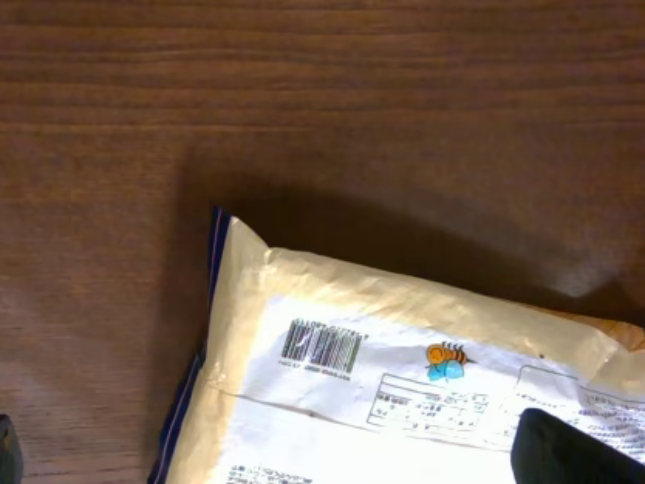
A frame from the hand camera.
> Tell me the gap between the fingertips and the barcode.
a) 1.7 inches b) 5.5 inches c) 0.9 inches d) 3.1 inches
d)
